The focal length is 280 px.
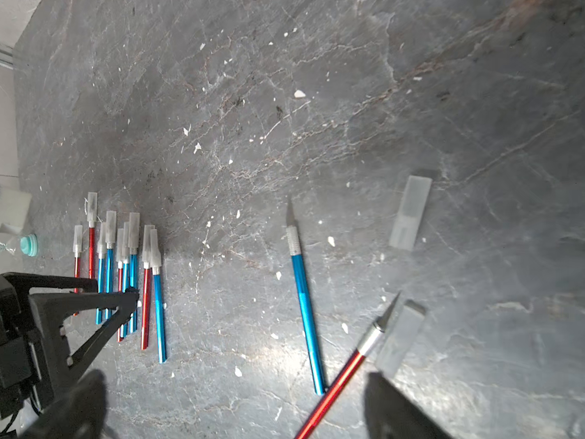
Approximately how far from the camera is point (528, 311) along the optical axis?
165 mm

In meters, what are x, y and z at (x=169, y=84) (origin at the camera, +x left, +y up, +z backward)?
(0.134, 0.137, -0.283)

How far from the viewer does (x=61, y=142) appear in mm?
412

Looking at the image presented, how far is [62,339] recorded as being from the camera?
6.16 inches

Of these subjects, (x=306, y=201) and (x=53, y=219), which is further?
(x=53, y=219)

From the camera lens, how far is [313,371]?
0.678 ft

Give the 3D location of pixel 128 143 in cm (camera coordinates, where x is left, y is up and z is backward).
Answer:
(20.8, 9.0, -31.9)

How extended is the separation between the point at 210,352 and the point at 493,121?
26.7 centimetres

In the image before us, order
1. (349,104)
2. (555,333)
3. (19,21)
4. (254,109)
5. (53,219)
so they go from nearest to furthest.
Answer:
(555,333) → (349,104) → (254,109) → (53,219) → (19,21)

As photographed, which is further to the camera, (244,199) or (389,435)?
(244,199)

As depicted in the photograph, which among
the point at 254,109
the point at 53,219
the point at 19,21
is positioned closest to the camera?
the point at 254,109

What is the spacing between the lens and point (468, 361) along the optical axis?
0.573 feet

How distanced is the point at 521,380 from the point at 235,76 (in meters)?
0.27

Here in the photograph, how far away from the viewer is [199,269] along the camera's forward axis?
0.27 meters

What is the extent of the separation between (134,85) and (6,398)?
0.31 m

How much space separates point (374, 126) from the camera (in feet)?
0.64

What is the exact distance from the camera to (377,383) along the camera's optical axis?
0.09 meters

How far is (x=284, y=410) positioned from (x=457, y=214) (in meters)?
0.18

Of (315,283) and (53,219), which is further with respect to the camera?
(53,219)

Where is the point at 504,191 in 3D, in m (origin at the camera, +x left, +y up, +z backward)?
(-0.107, 0.013, -0.168)

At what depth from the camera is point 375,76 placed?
19.4cm

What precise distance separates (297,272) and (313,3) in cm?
18.4

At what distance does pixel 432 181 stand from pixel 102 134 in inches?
15.59
